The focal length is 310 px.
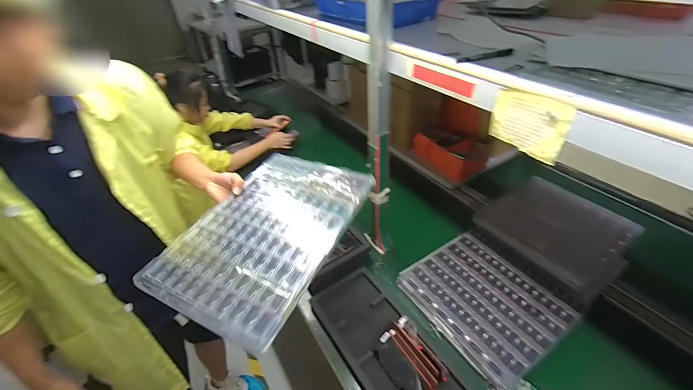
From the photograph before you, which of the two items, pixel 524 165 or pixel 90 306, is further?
pixel 524 165

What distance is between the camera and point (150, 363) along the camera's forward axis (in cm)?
88.9

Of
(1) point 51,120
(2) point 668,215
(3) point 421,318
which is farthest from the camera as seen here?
(2) point 668,215

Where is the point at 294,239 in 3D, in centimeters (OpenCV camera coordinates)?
(-10.6, 9.1, 64.0)

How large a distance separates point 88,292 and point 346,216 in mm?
602

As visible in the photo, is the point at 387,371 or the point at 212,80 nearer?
the point at 387,371

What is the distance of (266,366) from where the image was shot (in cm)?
157.1

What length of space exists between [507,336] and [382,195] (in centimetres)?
52.9

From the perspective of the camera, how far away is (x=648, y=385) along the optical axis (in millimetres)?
878

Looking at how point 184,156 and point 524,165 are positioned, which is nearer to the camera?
point 184,156

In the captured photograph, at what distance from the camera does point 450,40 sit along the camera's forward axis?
2.713 feet

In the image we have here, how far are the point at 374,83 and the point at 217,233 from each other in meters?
0.52

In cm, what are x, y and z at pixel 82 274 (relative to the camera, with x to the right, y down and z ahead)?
(-56.5, 17.0, 67.2)

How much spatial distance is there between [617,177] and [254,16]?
1.95 metres

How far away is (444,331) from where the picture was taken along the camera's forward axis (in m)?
0.88

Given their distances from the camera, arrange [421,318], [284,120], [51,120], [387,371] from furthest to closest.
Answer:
1. [284,120]
2. [421,318]
3. [387,371]
4. [51,120]

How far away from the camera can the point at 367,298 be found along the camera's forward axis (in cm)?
102.1

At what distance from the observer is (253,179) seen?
805mm

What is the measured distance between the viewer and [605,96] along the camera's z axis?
1.531ft

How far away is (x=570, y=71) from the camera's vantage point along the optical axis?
524 millimetres

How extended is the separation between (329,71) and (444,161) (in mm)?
1177

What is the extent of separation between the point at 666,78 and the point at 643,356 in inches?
35.01

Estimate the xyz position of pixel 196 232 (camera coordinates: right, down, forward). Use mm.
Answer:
(-323, 80, 674)
